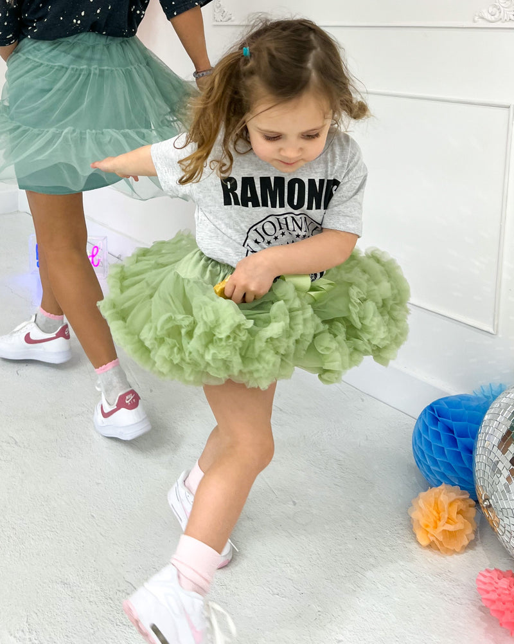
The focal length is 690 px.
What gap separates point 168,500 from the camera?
1.36 metres

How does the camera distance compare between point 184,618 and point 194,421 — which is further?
point 194,421

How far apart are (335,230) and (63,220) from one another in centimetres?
67

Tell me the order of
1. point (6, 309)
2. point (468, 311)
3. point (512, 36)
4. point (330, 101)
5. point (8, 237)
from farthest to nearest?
point (8, 237) → point (6, 309) → point (468, 311) → point (512, 36) → point (330, 101)

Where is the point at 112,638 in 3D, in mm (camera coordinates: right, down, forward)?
(-227, 496, 1085)

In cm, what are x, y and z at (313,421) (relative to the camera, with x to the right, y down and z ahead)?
(14, 24, 165)

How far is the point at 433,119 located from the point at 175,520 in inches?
37.9

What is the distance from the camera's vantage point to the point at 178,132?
4.75 ft

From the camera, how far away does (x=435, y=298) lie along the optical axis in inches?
61.5

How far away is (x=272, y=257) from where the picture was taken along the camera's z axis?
102cm

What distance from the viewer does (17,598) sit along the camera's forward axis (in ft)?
3.79

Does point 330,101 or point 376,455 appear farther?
point 376,455

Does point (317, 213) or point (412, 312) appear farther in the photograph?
point (412, 312)

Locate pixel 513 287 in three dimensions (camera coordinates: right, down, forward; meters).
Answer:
(0.52, -0.07, 1.40)

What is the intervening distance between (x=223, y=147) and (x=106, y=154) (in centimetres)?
37

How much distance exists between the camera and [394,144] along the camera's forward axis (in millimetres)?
1523

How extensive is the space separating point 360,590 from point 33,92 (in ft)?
3.64

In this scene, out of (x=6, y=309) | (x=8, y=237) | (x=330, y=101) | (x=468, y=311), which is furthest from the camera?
(x=8, y=237)

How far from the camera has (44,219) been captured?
147cm

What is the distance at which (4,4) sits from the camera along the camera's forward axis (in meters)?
1.28

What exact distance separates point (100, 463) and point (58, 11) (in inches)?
35.9

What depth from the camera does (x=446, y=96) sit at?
1.40 m

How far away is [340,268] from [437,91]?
1.63 ft
